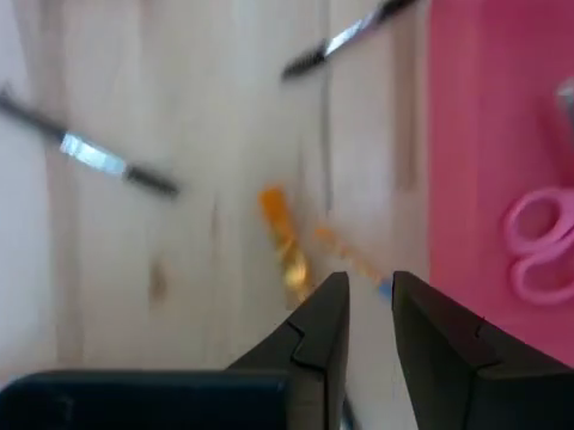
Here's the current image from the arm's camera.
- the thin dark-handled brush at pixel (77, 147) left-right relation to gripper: left
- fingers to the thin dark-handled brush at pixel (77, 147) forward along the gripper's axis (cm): 7.8
